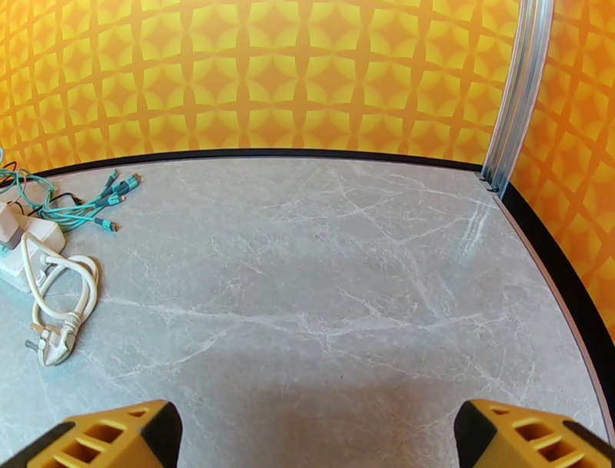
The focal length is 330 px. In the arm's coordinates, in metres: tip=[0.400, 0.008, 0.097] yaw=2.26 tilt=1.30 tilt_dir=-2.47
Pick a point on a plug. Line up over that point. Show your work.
Plug: pixel (56, 343)
Going straight down, the gripper lands at: (308, 460)
Offset right in the picture ≈ -0.195 m
Offset up in the picture ≈ 0.047 m
Picture right, in the arm's axes = (cos(yaw), sin(yaw)) = (cos(2.26), sin(2.26)) = (-0.636, 0.772)
Picture up, in the arm's axes = (-sin(yaw), cos(yaw)) = (-0.772, -0.636)
Move = offset right × picture right + offset up × picture up = -0.195 × (-0.636, 0.772) + 0.047 × (-0.772, -0.636) = (0.088, -0.180) m
Target = tip + move = (0.400, 0.008) + (0.088, -0.180) = (0.488, -0.172) m
Distance to move = √(0.088² + (-0.180)²) = 0.200 m
Already lined up (within 0.02 m)? 0.200 ≥ 0.02, so no
